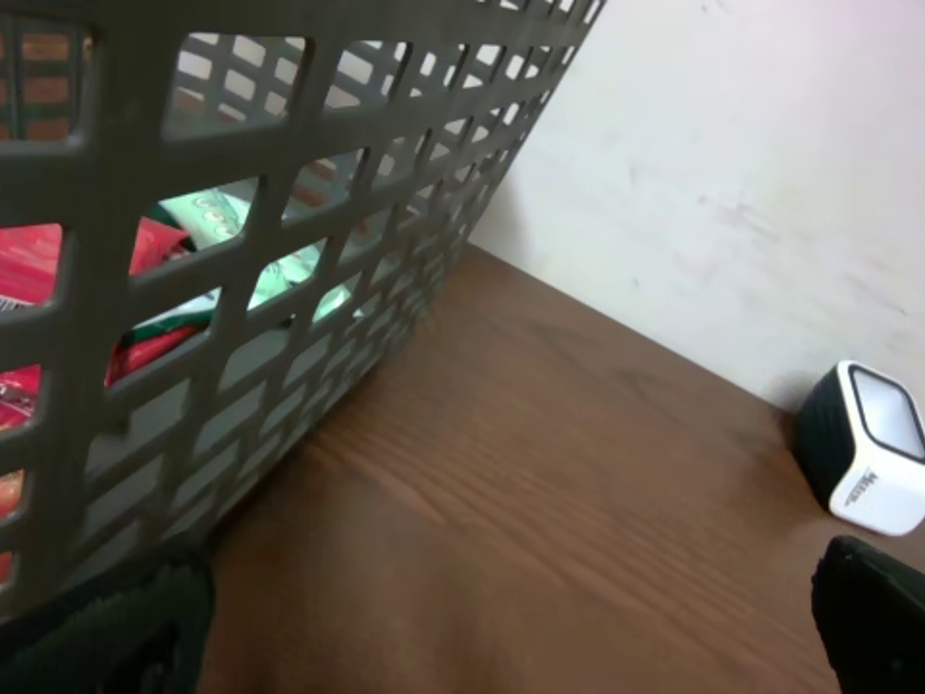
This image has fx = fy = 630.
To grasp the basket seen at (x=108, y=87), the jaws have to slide left.
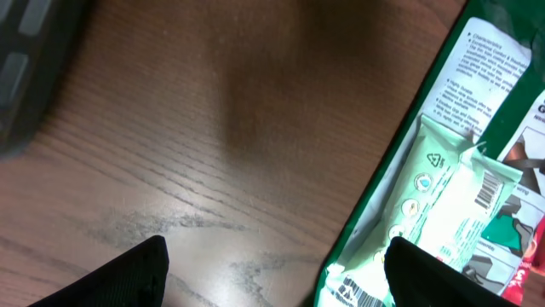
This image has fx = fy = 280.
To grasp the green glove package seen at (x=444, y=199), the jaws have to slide right.
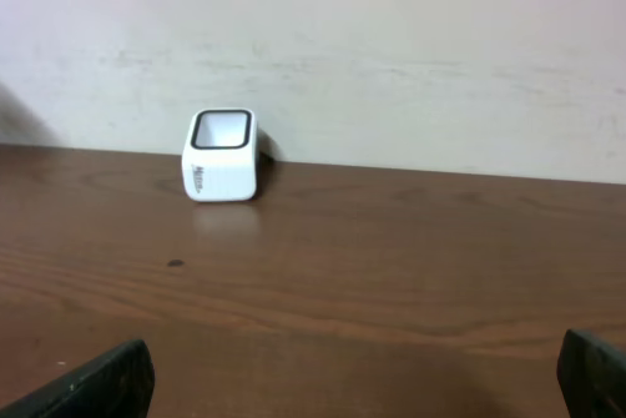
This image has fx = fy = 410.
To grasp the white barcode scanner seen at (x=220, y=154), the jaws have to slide left.
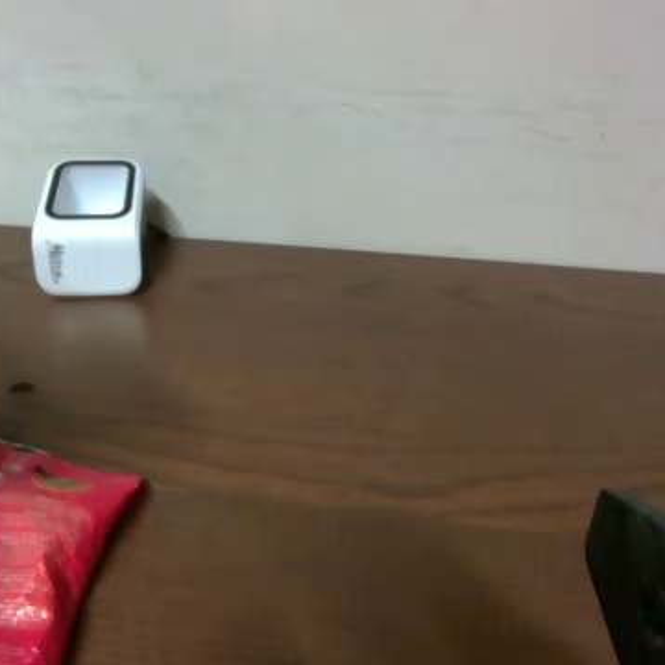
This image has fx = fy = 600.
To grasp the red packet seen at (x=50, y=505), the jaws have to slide left.
